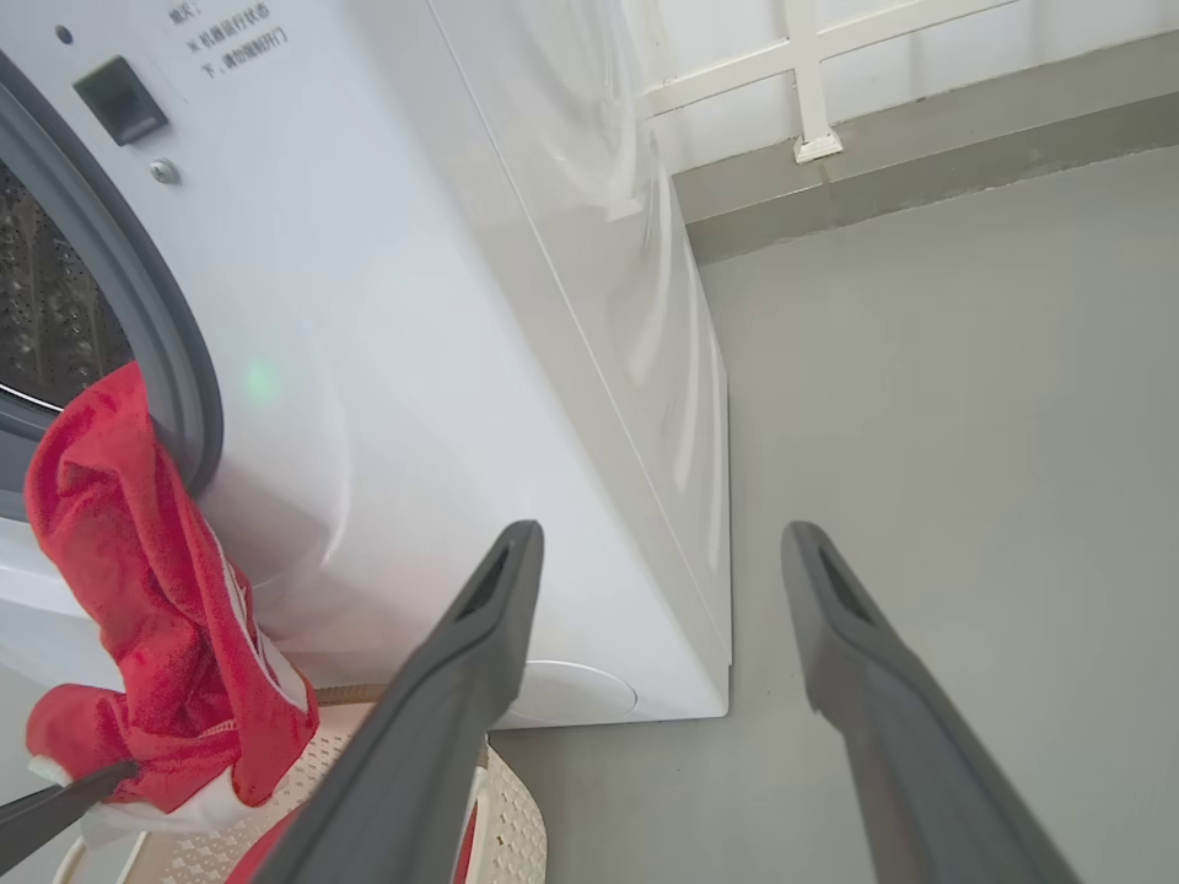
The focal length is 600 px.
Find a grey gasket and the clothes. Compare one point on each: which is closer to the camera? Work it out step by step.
Grey gasket: at (152, 368), depth ~ 25.7 cm
Clothes: at (152, 588), depth ~ 30.5 cm
Depths: 25.7 < 30.5
Closer to the camera: grey gasket
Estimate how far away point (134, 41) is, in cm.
16.7
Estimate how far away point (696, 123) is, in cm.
106.1
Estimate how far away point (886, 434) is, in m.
0.61
